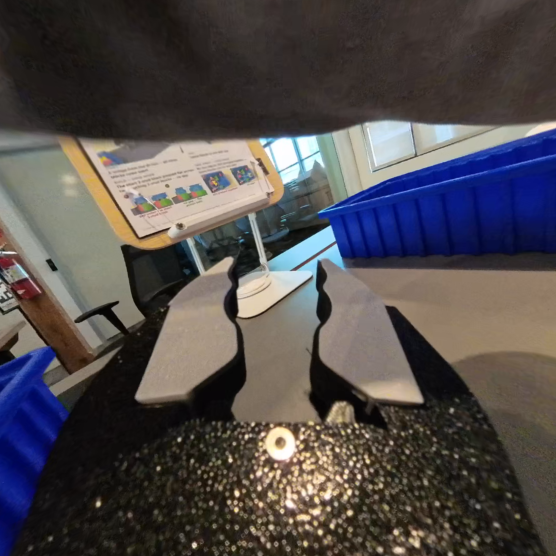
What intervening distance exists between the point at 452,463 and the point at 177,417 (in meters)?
0.062

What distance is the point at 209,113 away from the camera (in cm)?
6.1

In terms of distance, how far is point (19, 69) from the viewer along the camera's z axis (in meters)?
0.051

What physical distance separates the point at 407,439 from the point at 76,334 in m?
2.542

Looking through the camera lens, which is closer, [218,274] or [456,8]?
[456,8]

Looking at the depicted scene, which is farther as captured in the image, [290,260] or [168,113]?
[290,260]

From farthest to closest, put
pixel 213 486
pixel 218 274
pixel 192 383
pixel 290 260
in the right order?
pixel 290 260 > pixel 218 274 > pixel 192 383 > pixel 213 486

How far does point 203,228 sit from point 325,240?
392mm

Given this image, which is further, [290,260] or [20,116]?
[290,260]

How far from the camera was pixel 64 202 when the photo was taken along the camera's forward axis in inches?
114.61

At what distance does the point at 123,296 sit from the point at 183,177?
3546mm

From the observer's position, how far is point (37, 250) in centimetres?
271.9

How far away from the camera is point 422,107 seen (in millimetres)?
60

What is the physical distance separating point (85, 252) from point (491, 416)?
3.904 metres

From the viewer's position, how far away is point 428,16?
4.5 centimetres

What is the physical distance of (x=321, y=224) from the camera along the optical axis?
14.623ft

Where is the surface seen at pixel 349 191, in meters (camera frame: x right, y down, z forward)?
(1.271, -1.533, 4.229)

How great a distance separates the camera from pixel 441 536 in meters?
0.039

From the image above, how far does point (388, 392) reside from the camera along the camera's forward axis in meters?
0.064

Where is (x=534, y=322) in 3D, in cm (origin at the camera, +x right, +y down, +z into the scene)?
(19.8, 3.4, 18.6)

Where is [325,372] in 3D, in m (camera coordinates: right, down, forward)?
(0.014, 0.028, 0.070)

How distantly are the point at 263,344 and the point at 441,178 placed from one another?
50.6 centimetres

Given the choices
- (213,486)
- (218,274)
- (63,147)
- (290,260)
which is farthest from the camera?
(290,260)
